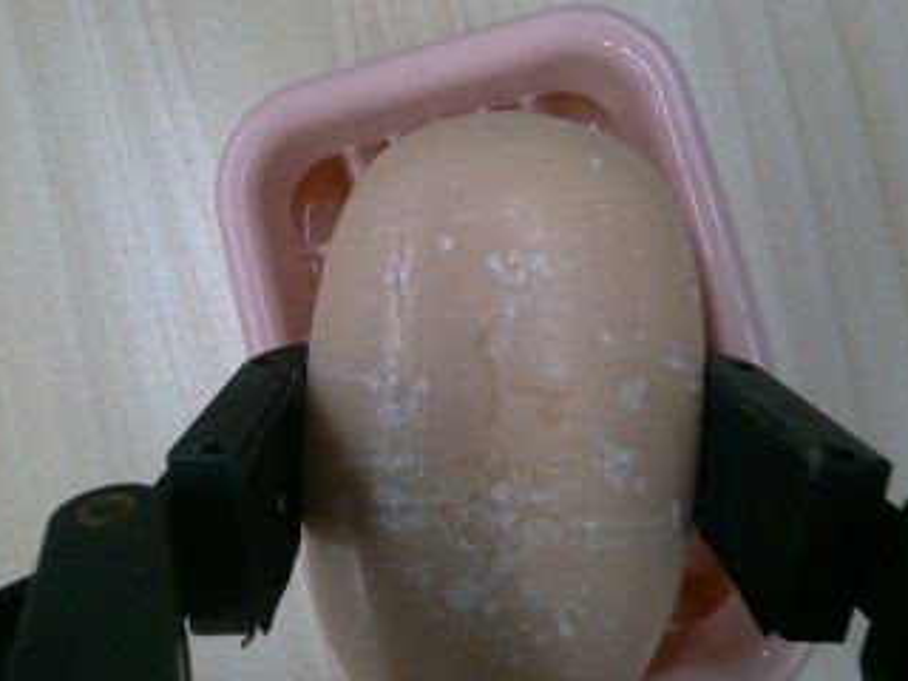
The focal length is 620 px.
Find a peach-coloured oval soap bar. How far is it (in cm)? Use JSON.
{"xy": [503, 418], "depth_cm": 7.1}
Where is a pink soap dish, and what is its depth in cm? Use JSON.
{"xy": [574, 63], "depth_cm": 10.6}
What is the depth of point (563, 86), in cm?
10.8
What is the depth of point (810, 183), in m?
0.133
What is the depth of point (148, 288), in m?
0.144
